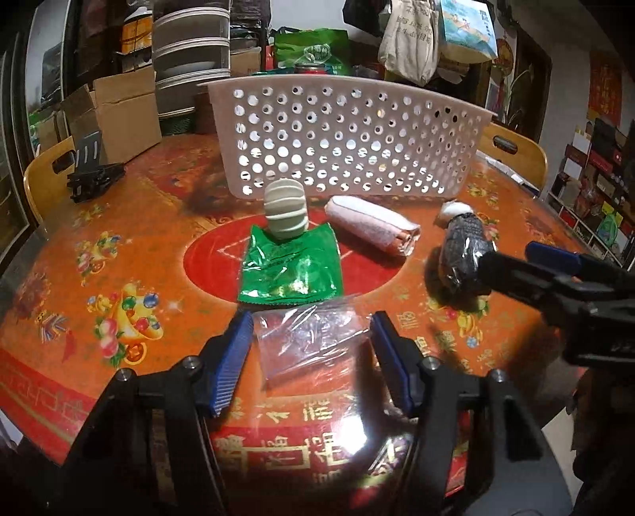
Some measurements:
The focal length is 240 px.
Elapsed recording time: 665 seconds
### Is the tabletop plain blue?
No, it's orange and patterned.

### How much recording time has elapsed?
665 seconds

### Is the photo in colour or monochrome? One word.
Colour

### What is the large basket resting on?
The orange table.

### Taking the green packet at [292, 266] as the reference, how far behind it is the point at [455, 208] in depth, in m?
by 0.053 metres

